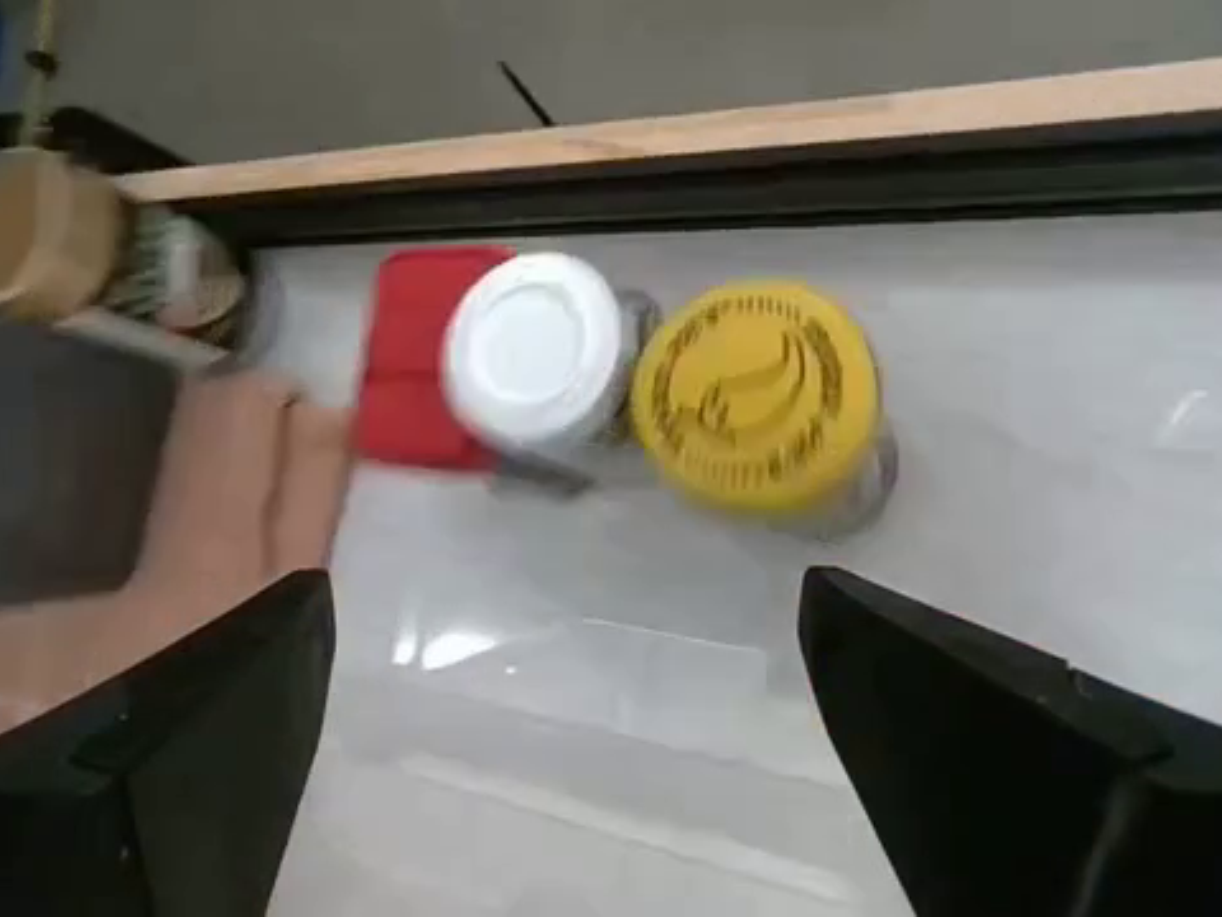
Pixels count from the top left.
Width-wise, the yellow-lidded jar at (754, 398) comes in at 4.9 centimeters.
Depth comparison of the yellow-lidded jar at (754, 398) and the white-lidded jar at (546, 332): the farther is the white-lidded jar.
